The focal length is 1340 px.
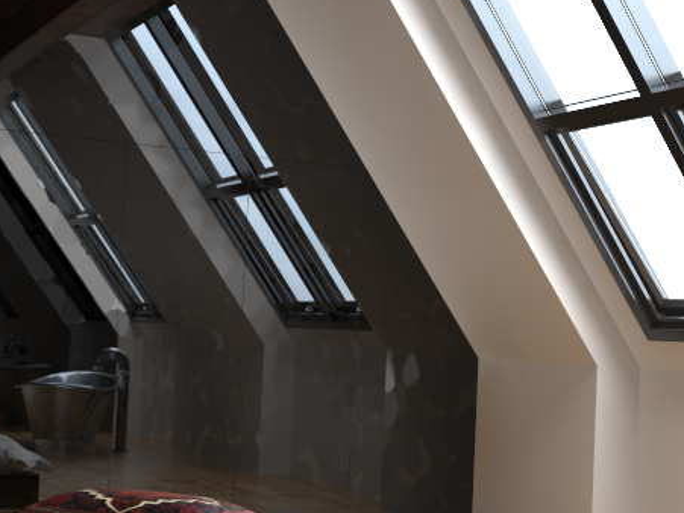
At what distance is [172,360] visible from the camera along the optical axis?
6.77 metres

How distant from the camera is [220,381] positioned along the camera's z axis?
689cm

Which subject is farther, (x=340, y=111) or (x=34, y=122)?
(x=340, y=111)

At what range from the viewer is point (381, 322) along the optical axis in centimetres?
731

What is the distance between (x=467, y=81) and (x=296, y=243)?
137cm

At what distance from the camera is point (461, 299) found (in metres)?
7.32

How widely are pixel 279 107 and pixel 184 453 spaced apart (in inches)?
73.3

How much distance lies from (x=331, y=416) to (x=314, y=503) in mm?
463

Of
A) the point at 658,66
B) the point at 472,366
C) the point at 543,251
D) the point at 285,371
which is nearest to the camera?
the point at 658,66

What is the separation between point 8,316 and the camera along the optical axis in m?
6.42

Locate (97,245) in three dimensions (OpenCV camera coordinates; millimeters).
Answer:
(-1201, -55, 6626)

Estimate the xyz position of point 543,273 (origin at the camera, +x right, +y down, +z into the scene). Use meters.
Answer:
(0.97, 0.08, 6.49)

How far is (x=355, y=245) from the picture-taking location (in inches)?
286

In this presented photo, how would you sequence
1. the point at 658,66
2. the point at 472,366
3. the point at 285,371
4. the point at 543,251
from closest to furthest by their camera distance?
the point at 658,66 < the point at 543,251 < the point at 285,371 < the point at 472,366

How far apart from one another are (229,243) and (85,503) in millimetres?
2624

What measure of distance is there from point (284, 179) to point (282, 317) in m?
0.73

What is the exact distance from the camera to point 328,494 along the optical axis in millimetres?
7135

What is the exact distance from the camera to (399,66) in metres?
6.42

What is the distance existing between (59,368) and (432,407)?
6.90 ft

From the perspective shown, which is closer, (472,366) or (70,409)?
(70,409)

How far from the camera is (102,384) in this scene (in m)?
6.61

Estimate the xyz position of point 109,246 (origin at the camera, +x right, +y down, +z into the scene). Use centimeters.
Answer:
(-115, -5, 665)

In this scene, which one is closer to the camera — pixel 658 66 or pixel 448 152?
pixel 658 66
